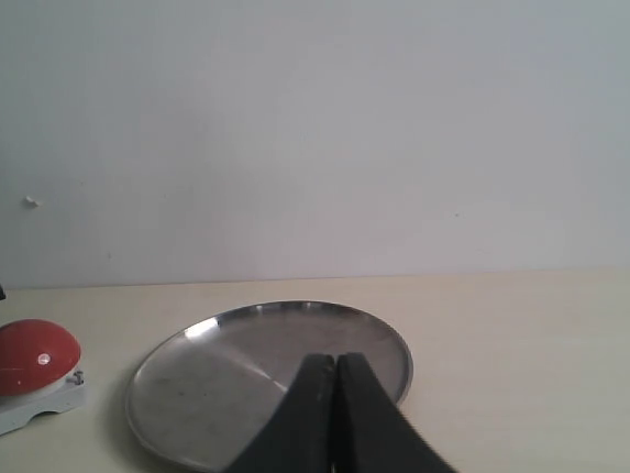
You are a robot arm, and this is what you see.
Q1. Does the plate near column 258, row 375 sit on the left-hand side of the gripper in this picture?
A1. yes

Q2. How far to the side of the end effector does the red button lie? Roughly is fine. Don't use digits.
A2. left by twenty-five centimetres

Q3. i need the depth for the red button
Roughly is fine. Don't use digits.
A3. forty-five centimetres

